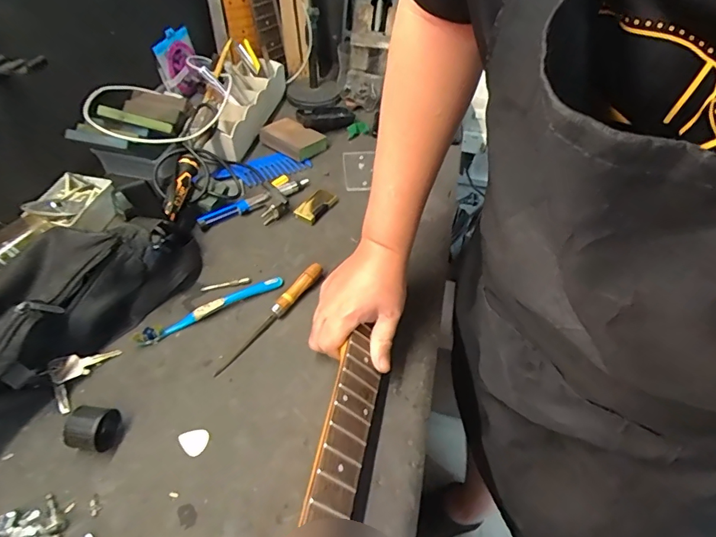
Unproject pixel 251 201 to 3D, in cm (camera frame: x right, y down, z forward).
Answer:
(-16.5, -10.4, 69.0)

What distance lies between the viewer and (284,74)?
895 millimetres

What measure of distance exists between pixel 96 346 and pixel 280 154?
16.57 inches

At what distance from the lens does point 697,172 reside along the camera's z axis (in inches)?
5.67

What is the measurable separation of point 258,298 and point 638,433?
436 mm

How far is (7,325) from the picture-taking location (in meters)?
0.429

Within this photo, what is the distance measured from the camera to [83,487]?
1.405 ft

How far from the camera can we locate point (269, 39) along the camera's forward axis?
36.13 inches

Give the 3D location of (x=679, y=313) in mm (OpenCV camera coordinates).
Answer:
(135, 19, 187)

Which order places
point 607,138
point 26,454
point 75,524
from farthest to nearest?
point 26,454, point 75,524, point 607,138

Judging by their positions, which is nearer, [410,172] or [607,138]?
[607,138]

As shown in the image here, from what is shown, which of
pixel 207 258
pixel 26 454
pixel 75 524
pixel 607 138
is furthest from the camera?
pixel 207 258

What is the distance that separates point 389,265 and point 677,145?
36.0 cm

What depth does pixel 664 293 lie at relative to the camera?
185 millimetres

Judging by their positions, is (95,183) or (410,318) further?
(95,183)

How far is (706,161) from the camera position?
0.453 ft

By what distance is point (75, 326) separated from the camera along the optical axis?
50.5 centimetres

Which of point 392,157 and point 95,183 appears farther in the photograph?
point 95,183

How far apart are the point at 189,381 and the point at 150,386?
0.043 m

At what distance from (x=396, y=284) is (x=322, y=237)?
198 mm

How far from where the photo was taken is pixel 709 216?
154 mm

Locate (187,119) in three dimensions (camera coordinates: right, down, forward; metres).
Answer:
(-0.280, -0.244, 0.733)

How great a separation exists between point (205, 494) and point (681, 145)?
1.503 ft
